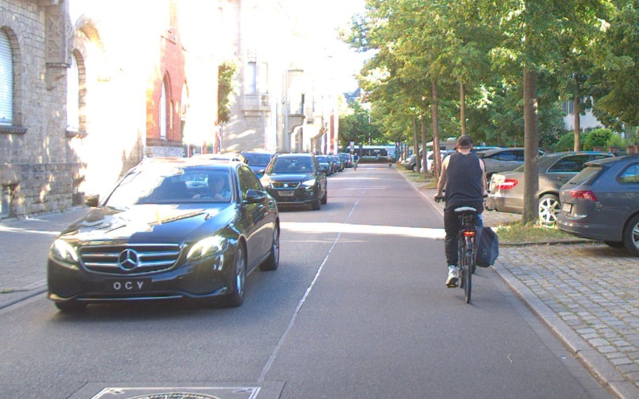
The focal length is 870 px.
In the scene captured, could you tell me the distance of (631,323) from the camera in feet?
24.9

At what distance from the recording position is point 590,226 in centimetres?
1244

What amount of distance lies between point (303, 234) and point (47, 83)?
7991mm

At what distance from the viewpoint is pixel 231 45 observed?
59.2 metres

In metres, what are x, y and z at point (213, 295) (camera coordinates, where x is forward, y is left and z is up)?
(8.89, 1.05, -0.91)

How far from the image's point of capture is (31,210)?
2027 centimetres

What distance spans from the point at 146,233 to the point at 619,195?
7.04m

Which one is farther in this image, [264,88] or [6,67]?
[264,88]

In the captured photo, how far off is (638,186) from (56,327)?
322 inches

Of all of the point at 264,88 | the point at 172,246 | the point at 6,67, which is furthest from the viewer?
the point at 264,88

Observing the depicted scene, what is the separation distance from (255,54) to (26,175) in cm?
3989

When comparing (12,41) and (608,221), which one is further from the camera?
(12,41)

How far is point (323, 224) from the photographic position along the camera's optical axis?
1983 cm

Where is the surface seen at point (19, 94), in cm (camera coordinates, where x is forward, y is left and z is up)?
(1994, 660, 224)

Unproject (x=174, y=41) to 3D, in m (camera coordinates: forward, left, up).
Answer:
(32.68, 5.36, 5.60)

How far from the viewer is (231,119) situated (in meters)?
59.5

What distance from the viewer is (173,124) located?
32.8 m

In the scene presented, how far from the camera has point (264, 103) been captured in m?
59.1

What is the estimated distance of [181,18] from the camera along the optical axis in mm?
33548

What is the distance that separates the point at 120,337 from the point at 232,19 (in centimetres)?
5313

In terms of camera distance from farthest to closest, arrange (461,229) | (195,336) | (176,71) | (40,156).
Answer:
(176,71), (40,156), (461,229), (195,336)

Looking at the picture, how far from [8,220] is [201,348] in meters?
13.9

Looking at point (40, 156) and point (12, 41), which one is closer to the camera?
point (12, 41)
